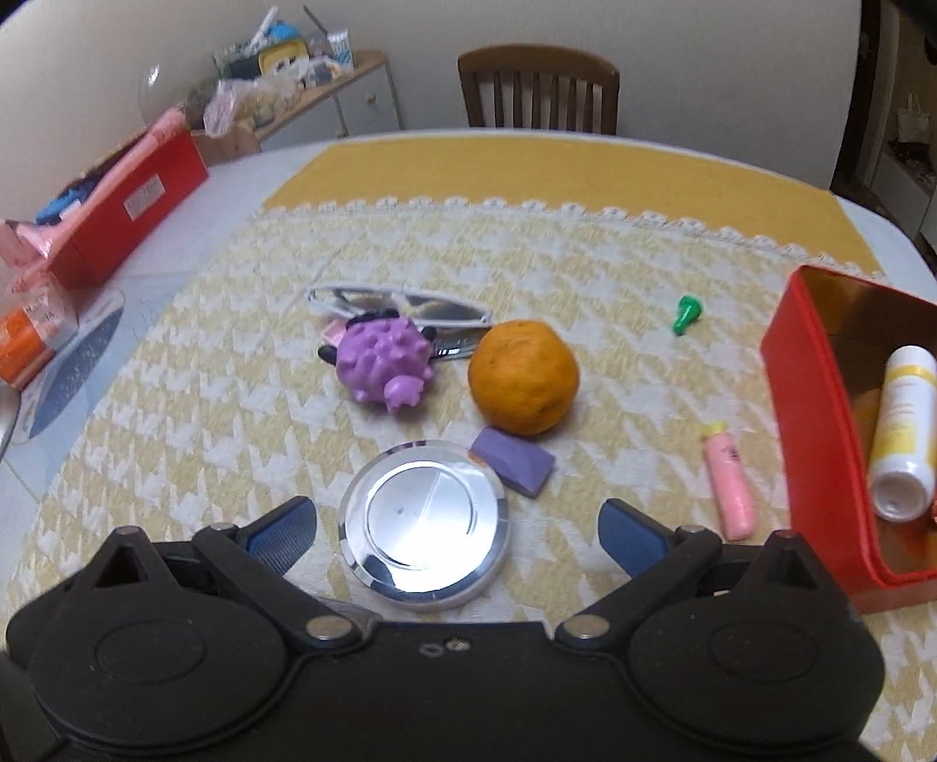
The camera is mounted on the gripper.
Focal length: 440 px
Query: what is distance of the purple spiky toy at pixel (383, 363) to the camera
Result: 21.6 cm.
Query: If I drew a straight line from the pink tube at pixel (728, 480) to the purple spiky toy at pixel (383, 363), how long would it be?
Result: 18.0 cm.
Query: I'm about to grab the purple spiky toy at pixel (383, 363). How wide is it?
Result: 5.0 cm.
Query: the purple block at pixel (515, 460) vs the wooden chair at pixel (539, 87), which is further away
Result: The wooden chair.
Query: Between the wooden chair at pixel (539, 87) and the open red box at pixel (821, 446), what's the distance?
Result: 108.3 cm.
